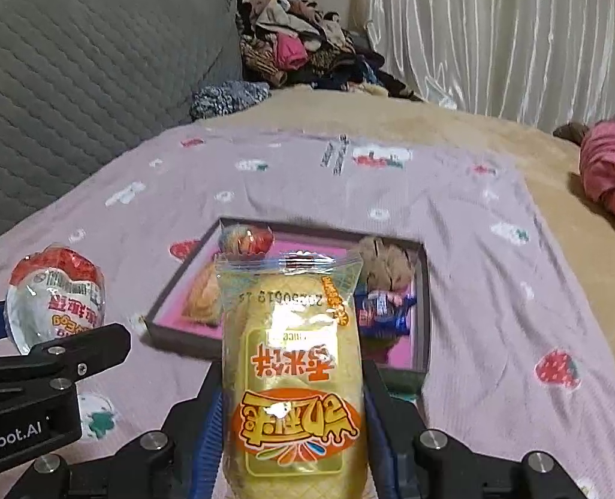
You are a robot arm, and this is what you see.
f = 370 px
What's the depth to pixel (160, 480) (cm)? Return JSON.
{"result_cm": 6.1}
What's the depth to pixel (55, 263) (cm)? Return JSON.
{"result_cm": 14.2}
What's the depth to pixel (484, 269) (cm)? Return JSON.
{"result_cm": 49.6}
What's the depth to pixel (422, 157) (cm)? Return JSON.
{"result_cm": 85.7}
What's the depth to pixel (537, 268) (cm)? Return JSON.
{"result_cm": 49.9}
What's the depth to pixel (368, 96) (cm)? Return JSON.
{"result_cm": 156.9}
